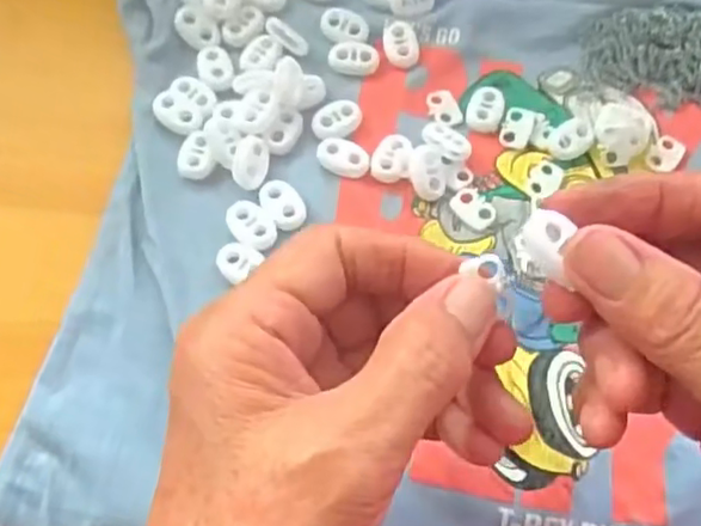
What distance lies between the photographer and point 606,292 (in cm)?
18.9

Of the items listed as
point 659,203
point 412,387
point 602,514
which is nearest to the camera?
point 412,387

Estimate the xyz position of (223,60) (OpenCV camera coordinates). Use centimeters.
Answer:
(-5.6, -8.9, 32.9)

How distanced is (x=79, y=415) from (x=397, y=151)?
0.16m

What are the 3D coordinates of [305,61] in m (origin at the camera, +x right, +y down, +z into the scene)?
(-0.020, -0.090, 0.332)

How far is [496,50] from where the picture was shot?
0.34 m

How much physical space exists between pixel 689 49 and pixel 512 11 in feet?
0.27

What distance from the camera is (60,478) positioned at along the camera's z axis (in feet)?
0.83

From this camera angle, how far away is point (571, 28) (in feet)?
1.14

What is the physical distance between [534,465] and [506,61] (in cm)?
18.1

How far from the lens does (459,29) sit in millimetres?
343

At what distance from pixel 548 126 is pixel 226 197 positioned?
0.463 ft

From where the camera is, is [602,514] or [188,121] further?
[188,121]

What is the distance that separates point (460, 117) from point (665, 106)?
9.2 cm

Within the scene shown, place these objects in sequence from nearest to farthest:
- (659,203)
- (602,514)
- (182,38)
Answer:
1. (659,203)
2. (602,514)
3. (182,38)

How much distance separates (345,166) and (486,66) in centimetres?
8.6

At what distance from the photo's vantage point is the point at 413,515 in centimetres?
25.4

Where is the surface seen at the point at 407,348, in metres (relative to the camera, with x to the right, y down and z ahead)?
(0.014, 0.020, 0.179)

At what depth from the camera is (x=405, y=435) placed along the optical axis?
0.17 meters

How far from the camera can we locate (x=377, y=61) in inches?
13.12

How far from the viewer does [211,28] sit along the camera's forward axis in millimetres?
334

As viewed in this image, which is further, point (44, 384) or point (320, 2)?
point (320, 2)

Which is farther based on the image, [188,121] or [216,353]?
[188,121]
